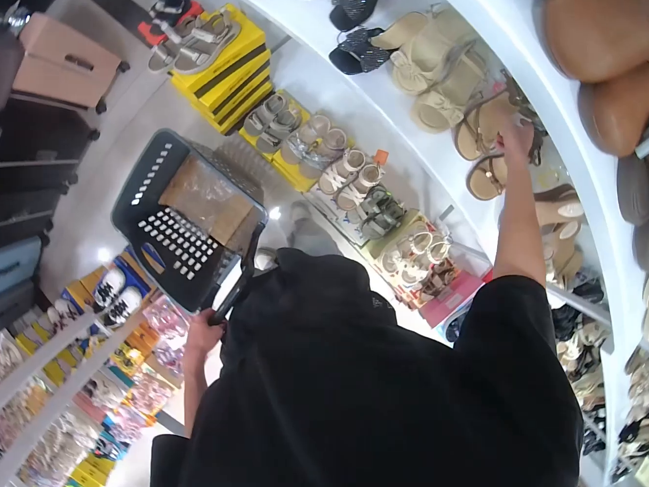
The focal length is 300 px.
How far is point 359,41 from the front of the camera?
1.541 feet

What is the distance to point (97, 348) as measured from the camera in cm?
88.7

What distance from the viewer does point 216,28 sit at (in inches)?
25.90

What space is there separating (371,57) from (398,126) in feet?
0.509

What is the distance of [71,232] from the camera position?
4.023ft

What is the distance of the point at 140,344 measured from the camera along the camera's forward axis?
1110 mm

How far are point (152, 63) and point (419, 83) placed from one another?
0.715 m

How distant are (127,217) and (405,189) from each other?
1129 mm

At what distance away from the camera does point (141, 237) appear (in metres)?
0.895

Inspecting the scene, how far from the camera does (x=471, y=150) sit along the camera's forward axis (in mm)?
569

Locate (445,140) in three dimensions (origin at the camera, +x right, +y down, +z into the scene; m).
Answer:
(0.257, -0.220, 0.576)

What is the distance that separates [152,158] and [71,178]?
815mm

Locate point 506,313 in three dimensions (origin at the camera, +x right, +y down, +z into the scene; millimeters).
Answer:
(202, 75, 282)

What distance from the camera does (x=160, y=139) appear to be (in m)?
0.803

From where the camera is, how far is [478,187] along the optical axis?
57.9 cm

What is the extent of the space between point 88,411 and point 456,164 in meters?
1.849

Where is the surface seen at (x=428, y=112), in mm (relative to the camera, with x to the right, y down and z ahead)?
(207, -261, 529)

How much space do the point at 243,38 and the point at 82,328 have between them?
1.210 m
